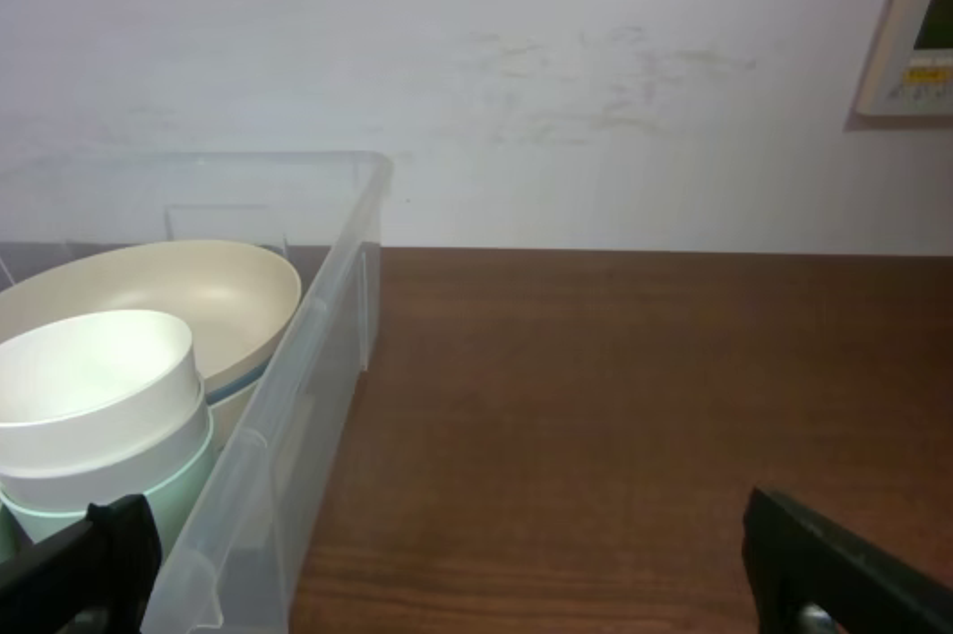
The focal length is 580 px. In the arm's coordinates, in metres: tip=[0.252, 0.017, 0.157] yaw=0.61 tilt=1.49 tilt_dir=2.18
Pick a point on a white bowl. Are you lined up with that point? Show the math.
White bowl: at (79, 389)
Spot straight below the gripper: below the image
Error right in the image: about -0.165 m
Error up in the image: about 0.145 m
Image right, in the arm's axes = (cos(yaw), sin(yaw)) = (cos(0.61), sin(0.61)) = (0.820, 0.573)
Image up, in the arm's axes = (-sin(yaw), cos(yaw)) = (-0.573, 0.820)
Move = error right * image right + error up * image up = -0.165 * (0.820, 0.573) + 0.145 * (-0.573, 0.820) = (-0.218, 0.024) m
New position = tip + move = (0.252, 0.017) + (-0.218, 0.024) = (0.034, 0.041) m
Distance to move = sqrt((-0.218)^2 + 0.024^2) = 0.219 m
Lined up (within 0.02 m)? 0.219 >= 0.02, so no
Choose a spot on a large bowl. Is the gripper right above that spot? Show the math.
Large bowl: at (223, 285)
Spot straight below the gripper: below the image
Error right in the image: about -0.161 m
Error up in the image: about 0.315 m
Image right, in the arm's axes = (cos(yaw), sin(yaw)) = (cos(0.61), sin(0.61)) = (0.820, 0.573)
Image up, in the arm's axes = (-sin(yaw), cos(yaw)) = (-0.573, 0.820)
Move = error right * image right + error up * image up = -0.161 * (0.820, 0.573) + 0.315 * (-0.573, 0.820) = (-0.313, 0.166) m
New position = tip + move = (0.252, 0.017) + (-0.313, 0.166) = (-0.061, 0.183) m
Distance to move = sqrt((-0.313)^2 + 0.166^2) = 0.354 m
Lined up (within 0.02 m)? 0.354 >= 0.02, so no
